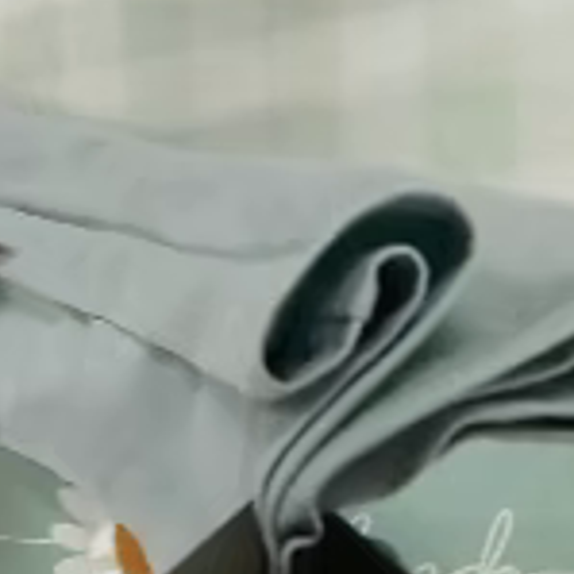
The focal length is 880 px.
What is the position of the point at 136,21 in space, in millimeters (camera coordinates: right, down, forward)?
(-78, -137, 466)

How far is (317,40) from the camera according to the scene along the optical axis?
426 millimetres

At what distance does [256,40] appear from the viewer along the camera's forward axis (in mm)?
439

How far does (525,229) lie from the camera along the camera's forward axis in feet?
1.263

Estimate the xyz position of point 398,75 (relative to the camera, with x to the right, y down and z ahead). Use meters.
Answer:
(0.051, -0.097, 0.413)

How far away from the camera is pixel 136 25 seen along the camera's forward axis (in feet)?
1.530

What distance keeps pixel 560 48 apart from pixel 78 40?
9.79 inches

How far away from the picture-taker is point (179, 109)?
457mm

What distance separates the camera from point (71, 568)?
44.2 cm

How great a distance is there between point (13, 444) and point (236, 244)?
0.532 feet

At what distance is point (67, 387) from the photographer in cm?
44.8

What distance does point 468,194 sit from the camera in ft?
1.300

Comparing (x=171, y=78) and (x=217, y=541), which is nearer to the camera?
(x=217, y=541)

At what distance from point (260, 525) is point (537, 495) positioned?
0.773 ft

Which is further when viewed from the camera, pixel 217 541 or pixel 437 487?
pixel 437 487

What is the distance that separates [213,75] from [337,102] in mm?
68

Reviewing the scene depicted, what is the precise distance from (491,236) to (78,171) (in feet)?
0.716

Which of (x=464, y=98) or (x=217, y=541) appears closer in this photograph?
(x=217, y=541)

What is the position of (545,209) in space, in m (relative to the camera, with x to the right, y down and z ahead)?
(0.111, -0.033, 0.384)

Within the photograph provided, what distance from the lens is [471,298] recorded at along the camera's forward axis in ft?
1.270

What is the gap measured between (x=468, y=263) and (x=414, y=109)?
76mm
